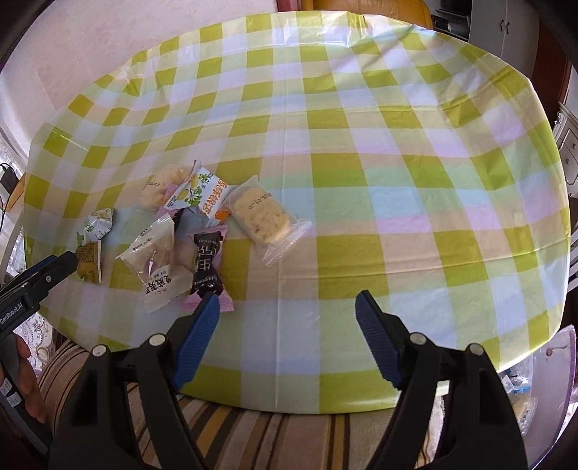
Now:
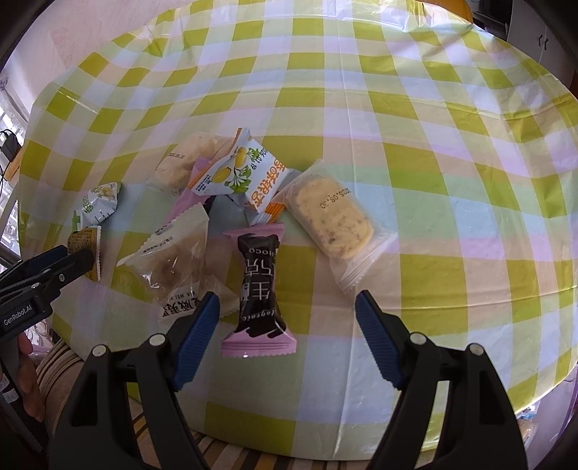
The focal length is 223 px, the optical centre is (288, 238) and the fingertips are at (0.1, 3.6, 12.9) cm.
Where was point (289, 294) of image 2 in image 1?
[231, 272]
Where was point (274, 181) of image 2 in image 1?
[219, 195]
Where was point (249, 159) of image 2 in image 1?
[200, 181]
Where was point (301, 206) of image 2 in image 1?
[237, 210]
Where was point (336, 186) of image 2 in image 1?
[262, 192]
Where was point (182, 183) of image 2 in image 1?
[159, 204]
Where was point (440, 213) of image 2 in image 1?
[356, 201]
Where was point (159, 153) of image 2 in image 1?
[142, 183]
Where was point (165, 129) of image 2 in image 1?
[145, 163]
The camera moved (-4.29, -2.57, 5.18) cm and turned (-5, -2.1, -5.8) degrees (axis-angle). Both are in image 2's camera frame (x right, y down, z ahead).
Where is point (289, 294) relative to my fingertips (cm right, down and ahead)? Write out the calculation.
Match in image 1: (231, 272)
Lens distortion: small
Without the rotation = (231, 272) rotated by (5, 2.1, 5.8) degrees = (238, 247)
Disparity in x = 238 - 289 = -51 px
Pixels from centre = 238 - 288 = -50 px
Depth = (focal length * move right - pixels from centre * move ahead) / disparity = (223 * (-4.29) - (-50) * 5.18) / (-51) = (-956.67 - (-259)) / (-51) = -697.67 / (-51) = 13.7 cm
Right of the camera = (x - centre x) * depth / focal length = (289 - 288) * 13.7 / 223 = 0.1 cm
Down from the camera = (y - centre y) * depth / focal length = (294 - 238) * 13.7 / 223 = 3.4 cm
Offset = (right, down, depth) - fingertips = (0.1, 3.4, 13.7) - (0.1, 3.6, 12.9) = (0.0, -0.2, 0.8) cm
Between the fingers? maybe
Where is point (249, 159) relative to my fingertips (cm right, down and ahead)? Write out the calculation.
Match in image 1: (200, 181)
Lens distortion: too large to triangulate
Estimated depth ≈ 13.6 cm
Right of the camera ≈ -2.5 cm
Down from the camera ≈ -5.1 cm
Offset = (right, down, depth) - fingertips = (-2.5, -5.1, 13.6) - (0.1, 3.6, 12.9) = (-2.6, -8.7, 0.7) cm
Between the fingers? no
